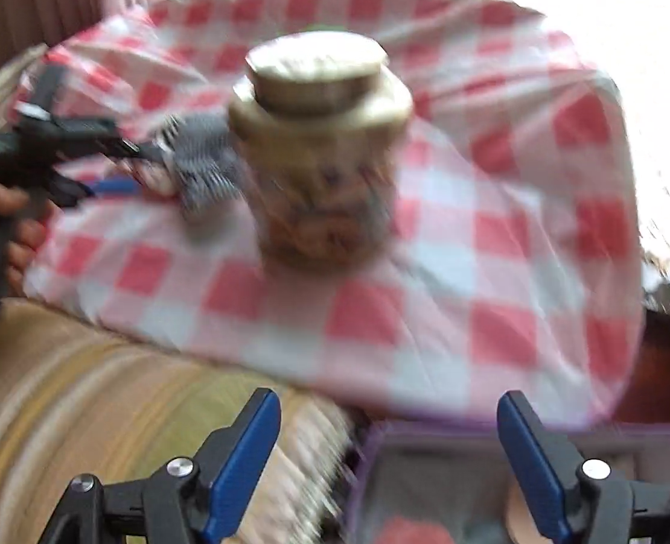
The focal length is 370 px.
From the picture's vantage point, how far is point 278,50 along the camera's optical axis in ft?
0.765

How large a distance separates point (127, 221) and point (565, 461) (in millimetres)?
442

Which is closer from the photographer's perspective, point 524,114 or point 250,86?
point 250,86

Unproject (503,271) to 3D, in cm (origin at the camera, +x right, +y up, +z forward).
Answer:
(15.0, 0.2, 31.0)

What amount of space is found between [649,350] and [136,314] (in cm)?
131.8

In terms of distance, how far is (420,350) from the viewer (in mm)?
275

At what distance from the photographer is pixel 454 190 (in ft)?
1.235

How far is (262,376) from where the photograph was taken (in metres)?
0.267

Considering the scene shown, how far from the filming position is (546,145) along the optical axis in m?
0.318

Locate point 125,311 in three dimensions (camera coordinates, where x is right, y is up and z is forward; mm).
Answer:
(-200, -33, 310)

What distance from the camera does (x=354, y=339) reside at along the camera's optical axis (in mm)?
284

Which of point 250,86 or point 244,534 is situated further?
point 250,86

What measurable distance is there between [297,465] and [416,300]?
0.165m

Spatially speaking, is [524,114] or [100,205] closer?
[524,114]

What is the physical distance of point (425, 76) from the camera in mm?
482

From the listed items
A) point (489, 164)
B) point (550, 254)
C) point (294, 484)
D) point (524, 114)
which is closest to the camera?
point (294, 484)

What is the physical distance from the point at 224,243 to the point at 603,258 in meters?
0.356

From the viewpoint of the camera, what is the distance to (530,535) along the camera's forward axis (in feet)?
0.768

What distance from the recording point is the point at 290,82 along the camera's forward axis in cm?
20.7

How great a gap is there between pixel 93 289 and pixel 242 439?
33.0cm

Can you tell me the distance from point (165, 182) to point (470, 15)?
1.690 feet

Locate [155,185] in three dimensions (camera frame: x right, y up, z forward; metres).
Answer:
(-0.208, 0.100, 0.384)

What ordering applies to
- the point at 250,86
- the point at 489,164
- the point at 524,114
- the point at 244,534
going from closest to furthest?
the point at 244,534 < the point at 250,86 < the point at 524,114 < the point at 489,164
